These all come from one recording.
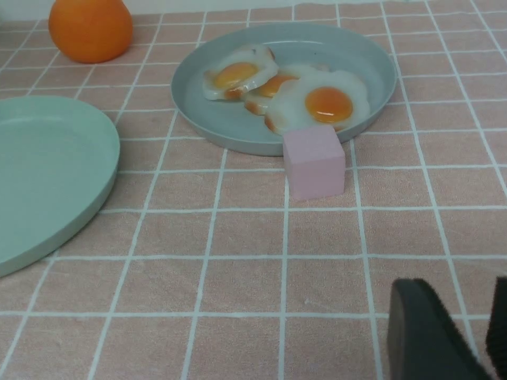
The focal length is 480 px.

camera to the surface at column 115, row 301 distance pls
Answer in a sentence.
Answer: The picture puts the surface at column 115, row 301 at a depth of 27.5 centimeters.
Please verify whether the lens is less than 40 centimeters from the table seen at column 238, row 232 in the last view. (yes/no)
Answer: yes
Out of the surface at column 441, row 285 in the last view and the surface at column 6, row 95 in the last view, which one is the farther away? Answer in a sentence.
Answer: Of the pair the surface at column 441, row 285 in the last view and the surface at column 6, row 95 in the last view, the one farther out is the surface at column 6, row 95 in the last view.
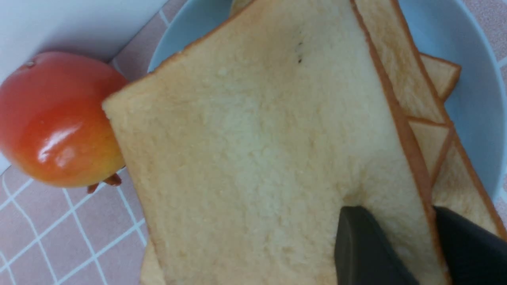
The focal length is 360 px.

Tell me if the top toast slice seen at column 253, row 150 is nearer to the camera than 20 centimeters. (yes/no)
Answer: yes
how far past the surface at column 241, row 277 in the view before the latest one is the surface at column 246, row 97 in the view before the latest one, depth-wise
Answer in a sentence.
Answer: The depth gap between the surface at column 241, row 277 in the view before the latest one and the farther surface at column 246, row 97 in the view before the latest one is 12.3 centimeters.
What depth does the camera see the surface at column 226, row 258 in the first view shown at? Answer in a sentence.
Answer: As far as I can tell, the surface at column 226, row 258 in the first view shown is 29.0 centimeters from the camera.
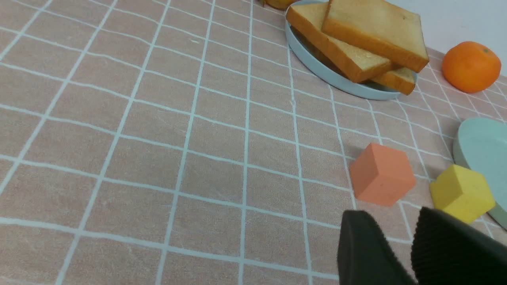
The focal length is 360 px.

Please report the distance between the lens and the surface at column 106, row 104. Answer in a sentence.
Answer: The camera sees the surface at column 106, row 104 at a depth of 26.5 centimeters.
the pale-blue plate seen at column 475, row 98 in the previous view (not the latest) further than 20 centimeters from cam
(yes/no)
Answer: no
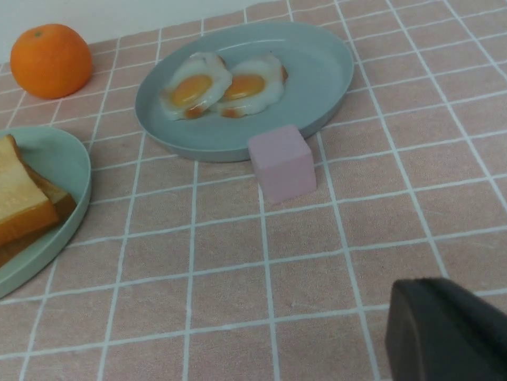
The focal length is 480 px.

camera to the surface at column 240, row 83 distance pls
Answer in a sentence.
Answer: The distance between the camera and the surface at column 240, row 83 comes out to 41.3 centimeters.
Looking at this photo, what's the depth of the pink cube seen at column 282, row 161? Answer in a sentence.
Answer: The picture puts the pink cube seen at column 282, row 161 at a depth of 30.0 centimeters.
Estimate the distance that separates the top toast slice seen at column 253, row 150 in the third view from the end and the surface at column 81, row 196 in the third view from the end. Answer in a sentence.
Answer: The segment joining the top toast slice seen at column 253, row 150 in the third view from the end and the surface at column 81, row 196 in the third view from the end has a length of 19.1 centimeters.
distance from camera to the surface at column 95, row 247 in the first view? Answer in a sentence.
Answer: The surface at column 95, row 247 in the first view has a depth from the camera of 30.6 centimeters.
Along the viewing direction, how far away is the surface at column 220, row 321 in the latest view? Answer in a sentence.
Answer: The camera depth at the surface at column 220, row 321 in the latest view is 26.7 centimeters.
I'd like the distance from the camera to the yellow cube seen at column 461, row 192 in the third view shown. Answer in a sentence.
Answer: The picture puts the yellow cube seen at column 461, row 192 in the third view shown at a depth of 31.0 centimeters.
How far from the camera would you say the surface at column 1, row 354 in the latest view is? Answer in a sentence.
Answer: The z-distance from the camera to the surface at column 1, row 354 in the latest view is 27.8 centimeters.
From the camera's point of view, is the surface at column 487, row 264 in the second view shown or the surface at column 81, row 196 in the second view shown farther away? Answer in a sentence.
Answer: Of the pair the surface at column 81, row 196 in the second view shown and the surface at column 487, row 264 in the second view shown, the one farther out is the surface at column 81, row 196 in the second view shown.
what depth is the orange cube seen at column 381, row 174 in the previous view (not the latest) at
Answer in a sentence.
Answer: The picture puts the orange cube seen at column 381, row 174 in the previous view (not the latest) at a depth of 28.2 centimeters.
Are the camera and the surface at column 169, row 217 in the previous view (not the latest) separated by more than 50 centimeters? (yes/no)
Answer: no
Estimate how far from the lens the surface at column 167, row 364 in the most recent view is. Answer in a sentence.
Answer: From where the picture was taken, the surface at column 167, row 364 in the most recent view is about 25.4 centimeters away.
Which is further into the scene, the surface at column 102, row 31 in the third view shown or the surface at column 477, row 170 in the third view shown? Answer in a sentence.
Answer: Checking the surface at column 102, row 31 in the third view shown against the surface at column 477, row 170 in the third view shown, the farther from the camera turns out to be the surface at column 477, row 170 in the third view shown.
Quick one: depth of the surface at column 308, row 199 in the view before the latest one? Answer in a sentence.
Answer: The distance from the camera to the surface at column 308, row 199 in the view before the latest one is 29.0 centimeters.
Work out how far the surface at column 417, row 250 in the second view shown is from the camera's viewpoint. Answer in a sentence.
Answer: From the lens, the surface at column 417, row 250 in the second view shown is about 9.7 centimeters away.
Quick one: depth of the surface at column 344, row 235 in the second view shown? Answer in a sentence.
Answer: The distance from the camera to the surface at column 344, row 235 in the second view shown is 10.6 centimeters.
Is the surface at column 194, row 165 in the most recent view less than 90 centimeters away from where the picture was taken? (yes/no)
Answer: yes
